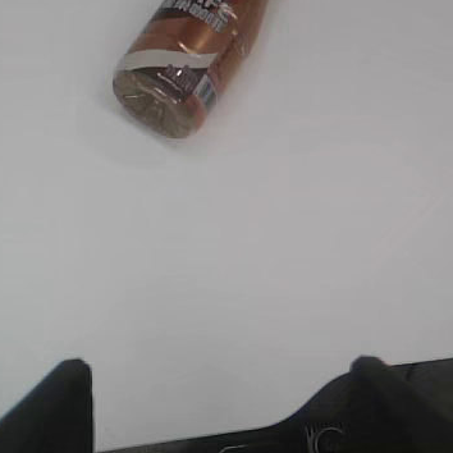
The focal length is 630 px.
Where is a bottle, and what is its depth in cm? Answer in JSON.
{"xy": [179, 65], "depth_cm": 33.8}
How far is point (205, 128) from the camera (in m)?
0.40
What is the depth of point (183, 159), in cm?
38.8
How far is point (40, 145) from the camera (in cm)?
37.7
